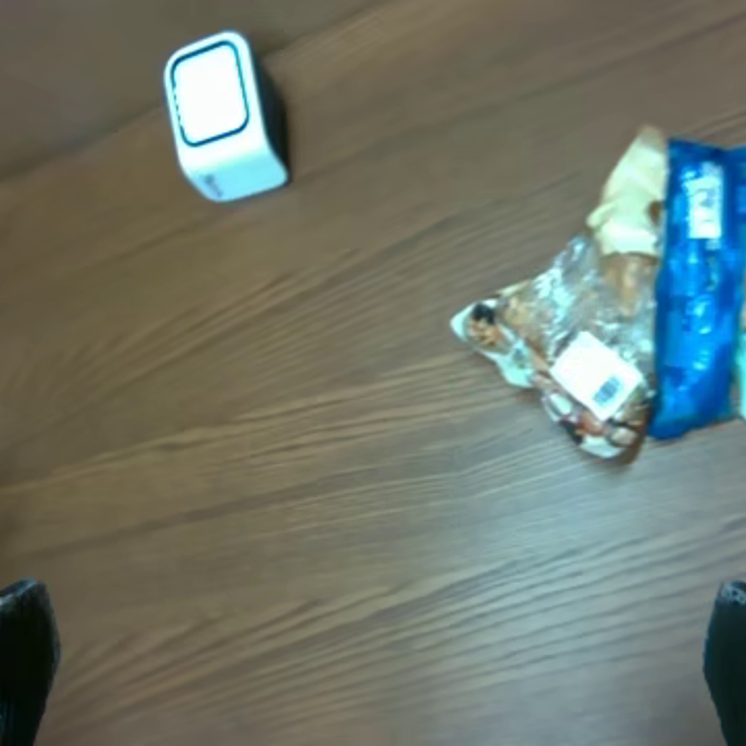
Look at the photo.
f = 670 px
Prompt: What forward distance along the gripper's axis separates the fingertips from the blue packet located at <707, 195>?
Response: Roughly 35.0 centimeters

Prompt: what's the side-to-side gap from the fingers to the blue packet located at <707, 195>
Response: 20.2 centimeters to the right

